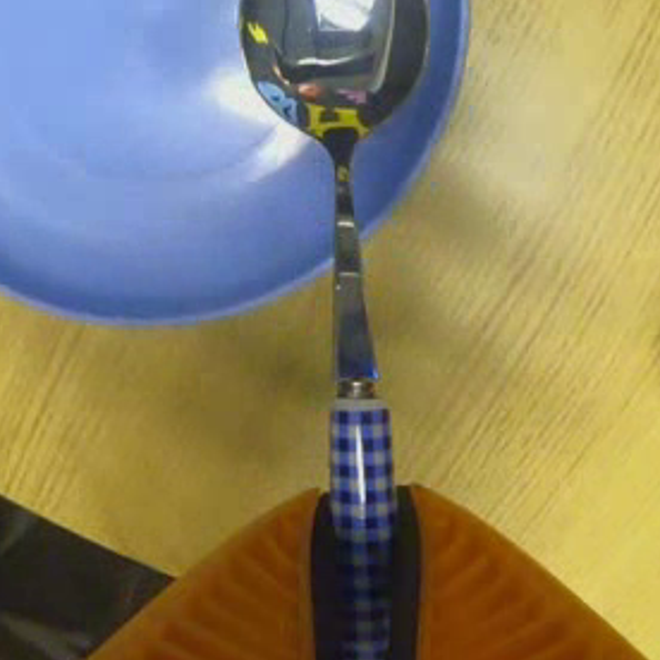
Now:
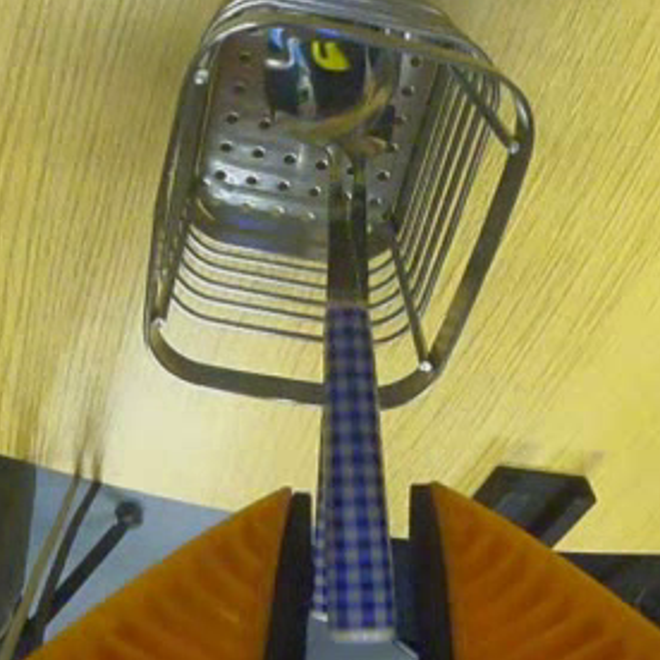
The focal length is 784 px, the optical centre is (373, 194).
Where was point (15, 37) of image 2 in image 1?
[556, 186]
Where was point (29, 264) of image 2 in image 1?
[487, 429]
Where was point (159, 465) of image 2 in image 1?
hidden
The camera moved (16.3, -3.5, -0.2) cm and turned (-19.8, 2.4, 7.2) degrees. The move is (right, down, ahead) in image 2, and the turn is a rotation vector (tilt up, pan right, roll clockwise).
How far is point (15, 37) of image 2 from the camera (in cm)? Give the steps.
Same point in image 1: (556, 186)
Lens distortion: too large to triangulate
Depth by eye: about 23.9 cm
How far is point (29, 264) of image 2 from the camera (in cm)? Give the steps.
Same point in image 1: (487, 429)
Lens distortion: too large to triangulate
Depth by eye: about 27.6 cm
